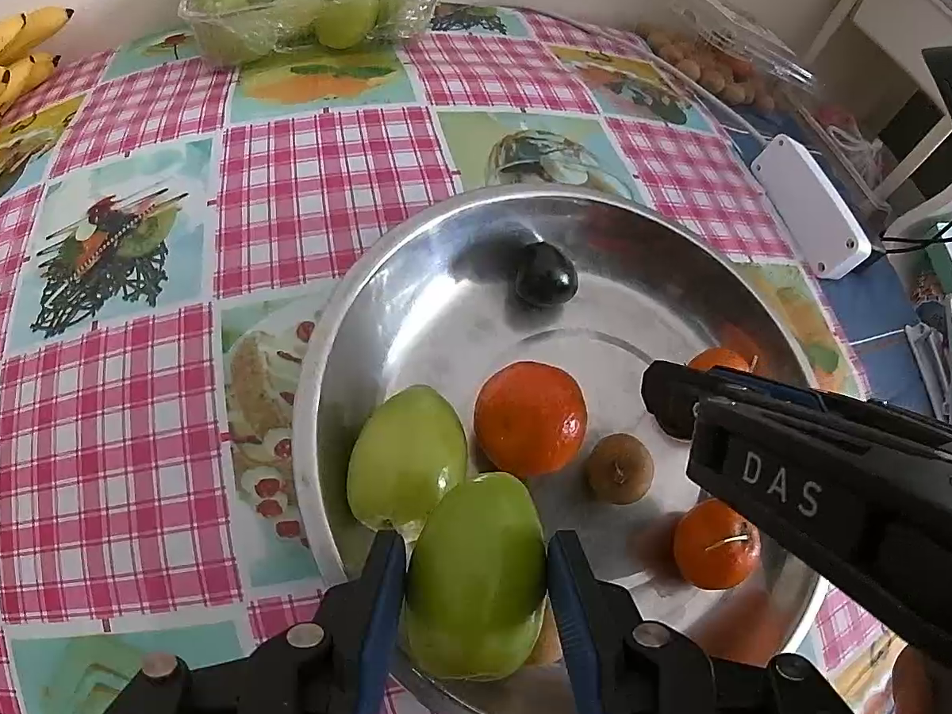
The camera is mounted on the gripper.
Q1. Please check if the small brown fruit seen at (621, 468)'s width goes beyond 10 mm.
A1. yes

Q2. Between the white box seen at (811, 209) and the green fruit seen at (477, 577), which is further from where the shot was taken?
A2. white box

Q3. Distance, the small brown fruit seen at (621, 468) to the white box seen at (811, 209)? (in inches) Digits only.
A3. 11.0

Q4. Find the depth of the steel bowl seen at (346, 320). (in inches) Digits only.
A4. 6.2

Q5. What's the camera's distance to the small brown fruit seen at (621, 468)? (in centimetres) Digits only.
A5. 16.9

